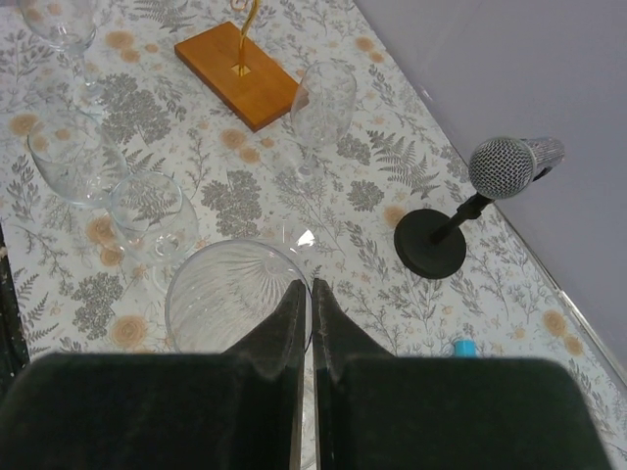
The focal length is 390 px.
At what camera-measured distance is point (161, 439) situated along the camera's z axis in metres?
0.029

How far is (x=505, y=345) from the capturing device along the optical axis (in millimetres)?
557

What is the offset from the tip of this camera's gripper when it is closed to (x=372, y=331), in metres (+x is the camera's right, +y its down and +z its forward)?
(0.082, 0.108, 0.381)

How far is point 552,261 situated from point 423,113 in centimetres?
34.2

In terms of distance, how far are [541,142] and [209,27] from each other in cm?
61.2

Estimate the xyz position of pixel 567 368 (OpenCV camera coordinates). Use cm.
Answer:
(37.3, 19.0, 55.9)

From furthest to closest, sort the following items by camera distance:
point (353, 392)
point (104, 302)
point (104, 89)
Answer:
1. point (104, 89)
2. point (104, 302)
3. point (353, 392)

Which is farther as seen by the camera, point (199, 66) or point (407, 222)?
point (199, 66)

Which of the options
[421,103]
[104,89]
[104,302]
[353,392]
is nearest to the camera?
[353,392]

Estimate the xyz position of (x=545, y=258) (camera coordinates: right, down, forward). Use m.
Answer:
(0.381, 0.032, 0.629)

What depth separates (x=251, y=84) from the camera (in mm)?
646

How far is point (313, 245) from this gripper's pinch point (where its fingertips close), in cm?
41.8

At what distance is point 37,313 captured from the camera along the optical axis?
0.465 meters

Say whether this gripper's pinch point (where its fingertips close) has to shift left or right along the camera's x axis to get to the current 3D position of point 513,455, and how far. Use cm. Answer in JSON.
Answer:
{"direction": "right", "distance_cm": 1.6}

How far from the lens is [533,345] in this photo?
0.565 metres

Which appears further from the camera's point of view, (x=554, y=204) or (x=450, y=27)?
(x=450, y=27)

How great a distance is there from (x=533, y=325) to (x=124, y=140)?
2.236ft

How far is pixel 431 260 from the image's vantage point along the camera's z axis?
0.573 metres

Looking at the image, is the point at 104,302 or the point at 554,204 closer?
the point at 104,302

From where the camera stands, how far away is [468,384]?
3.2cm

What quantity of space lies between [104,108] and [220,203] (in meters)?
0.248

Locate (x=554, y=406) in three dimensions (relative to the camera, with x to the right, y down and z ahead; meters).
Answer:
(0.019, 0.014, 0.031)

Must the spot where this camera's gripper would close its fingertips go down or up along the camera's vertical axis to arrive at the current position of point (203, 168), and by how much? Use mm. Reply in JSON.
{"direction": "up", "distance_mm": 127}

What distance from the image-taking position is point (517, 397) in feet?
0.102

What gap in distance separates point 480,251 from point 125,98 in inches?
24.44

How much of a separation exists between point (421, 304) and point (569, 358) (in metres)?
0.239

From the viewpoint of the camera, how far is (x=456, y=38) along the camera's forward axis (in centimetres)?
63.7
